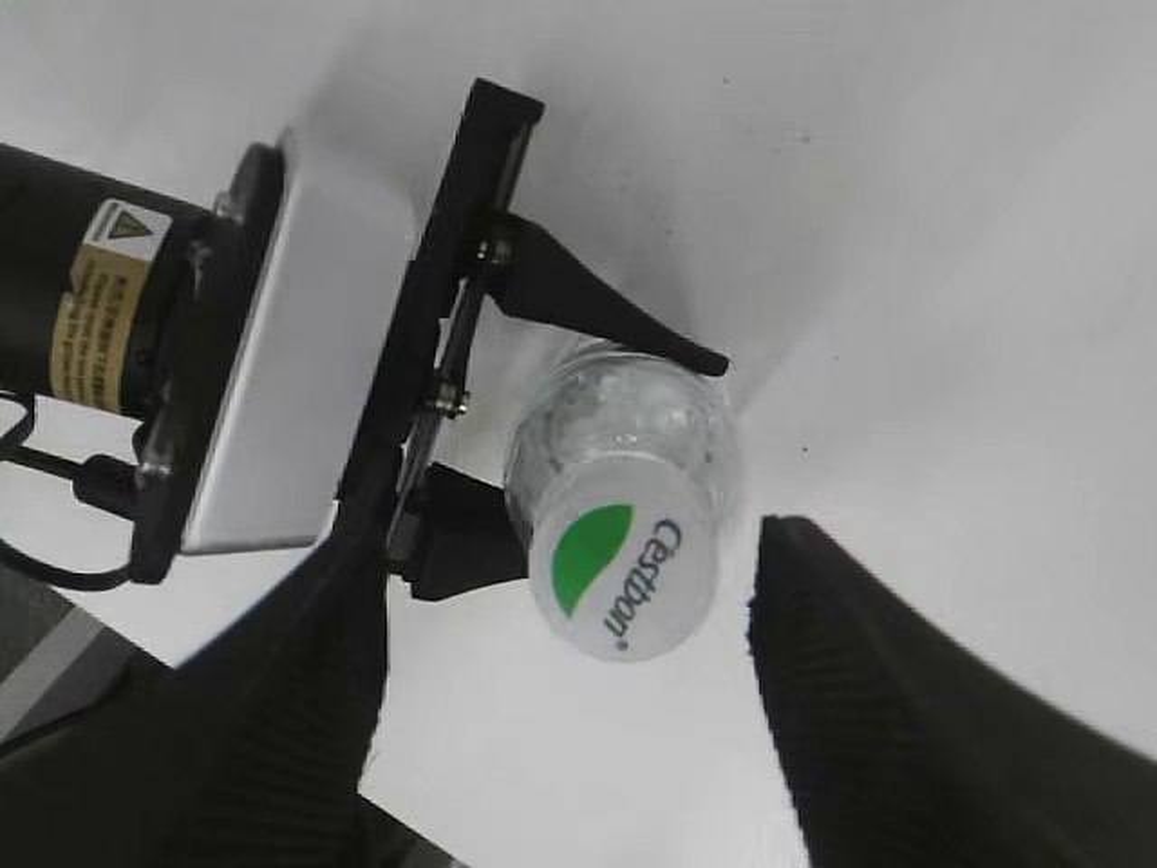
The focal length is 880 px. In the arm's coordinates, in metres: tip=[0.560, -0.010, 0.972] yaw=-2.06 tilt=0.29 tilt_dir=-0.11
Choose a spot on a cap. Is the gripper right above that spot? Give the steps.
Cap: pixel (626, 563)
Where the gripper would land: (584, 545)
Offset right in the image ≈ 0.006 m
Offset up in the image ≈ -0.003 m
Image right, in the arm's axes = (cos(yaw), sin(yaw)) = (cos(-2.06), sin(-2.06)) = (-0.470, -0.883)
Image up, in the arm's axes = (-sin(yaw), cos(yaw)) = (0.883, -0.470)
Move = offset right · image right + offset up · image up = 0.006 · (-0.470, -0.883) + (-0.003) · (0.883, -0.470) = (-0.005, -0.004) m
Goal = tip + move = (0.560, -0.010) + (-0.005, -0.004) = (0.555, -0.014) m
Distance to move = √((-0.005)² + (-0.004)²) = 0.006 m
Lined up (within 0.02 m)? 0.006 < 0.02, so yes
